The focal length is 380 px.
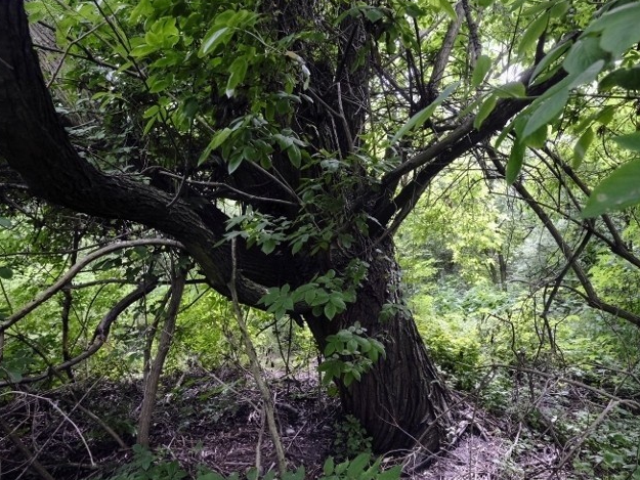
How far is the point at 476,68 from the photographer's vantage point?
0.59 meters

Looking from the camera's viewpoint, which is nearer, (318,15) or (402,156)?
(318,15)

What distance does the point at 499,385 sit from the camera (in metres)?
2.91

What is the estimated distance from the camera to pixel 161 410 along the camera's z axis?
2.97 meters

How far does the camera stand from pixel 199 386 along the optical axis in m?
3.35

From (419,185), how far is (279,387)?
2.07 meters

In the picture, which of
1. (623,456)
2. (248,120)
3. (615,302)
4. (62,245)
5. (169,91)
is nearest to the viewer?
(248,120)

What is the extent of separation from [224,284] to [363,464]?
1.20 meters

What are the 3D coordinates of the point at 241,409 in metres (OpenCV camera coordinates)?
(-0.59, 1.30, 2.99)

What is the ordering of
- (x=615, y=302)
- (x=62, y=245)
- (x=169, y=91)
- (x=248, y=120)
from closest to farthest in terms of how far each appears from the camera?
(x=248, y=120) → (x=169, y=91) → (x=62, y=245) → (x=615, y=302)

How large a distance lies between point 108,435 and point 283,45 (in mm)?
2721

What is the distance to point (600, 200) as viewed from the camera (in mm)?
304

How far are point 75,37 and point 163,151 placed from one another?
56 cm

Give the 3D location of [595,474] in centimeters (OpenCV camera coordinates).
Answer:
(146, 124, 184)

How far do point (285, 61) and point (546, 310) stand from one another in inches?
62.9

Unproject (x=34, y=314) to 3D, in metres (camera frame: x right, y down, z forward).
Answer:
(-2.21, 0.59, 3.28)

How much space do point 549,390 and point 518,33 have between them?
2014 mm

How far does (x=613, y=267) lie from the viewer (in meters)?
3.24

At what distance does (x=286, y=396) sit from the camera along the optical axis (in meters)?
3.09

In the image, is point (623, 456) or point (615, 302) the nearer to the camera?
point (623, 456)

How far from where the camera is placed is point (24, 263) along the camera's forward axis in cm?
270

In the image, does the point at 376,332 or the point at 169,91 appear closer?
the point at 169,91

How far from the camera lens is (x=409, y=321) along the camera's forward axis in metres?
2.57
